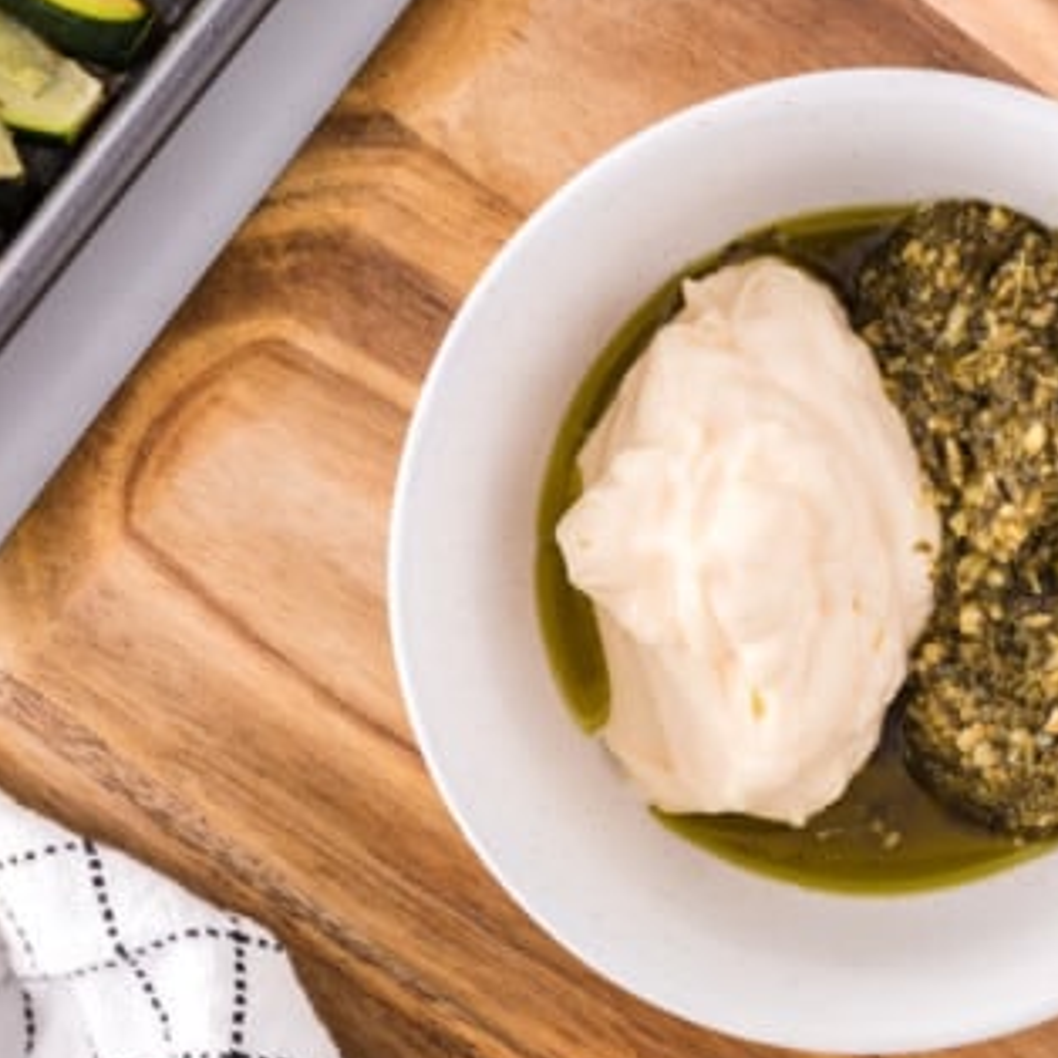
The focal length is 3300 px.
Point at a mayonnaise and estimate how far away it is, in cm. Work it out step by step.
Position in the image: (753, 550)
Edge pixels: (746, 806), (759, 261)
Size in the image = √((759 − 746)² + (806 − 261)²) = 545 px
Actual size ≈ 8.5 cm
Distance = focal length × actual size ÷ size in the image = 3300 × 8.5 ÷ 545 = 51.5 cm
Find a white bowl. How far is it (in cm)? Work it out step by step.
Position in the image: (584, 793)
Edge pixels: (827, 79), (887, 1049)
Size in the image = √((887 − 827)² + (1049 − 79)²) = 972 px
Actual size ≈ 15.2 cm
Distance = focal length × actual size ÷ size in the image = 3300 × 15.2 ÷ 972 = 51.6 cm
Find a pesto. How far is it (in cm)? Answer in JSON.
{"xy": [1056, 513], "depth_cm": 51.3}
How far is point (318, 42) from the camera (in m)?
0.568
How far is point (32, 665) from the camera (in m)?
0.573
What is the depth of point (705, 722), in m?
0.522
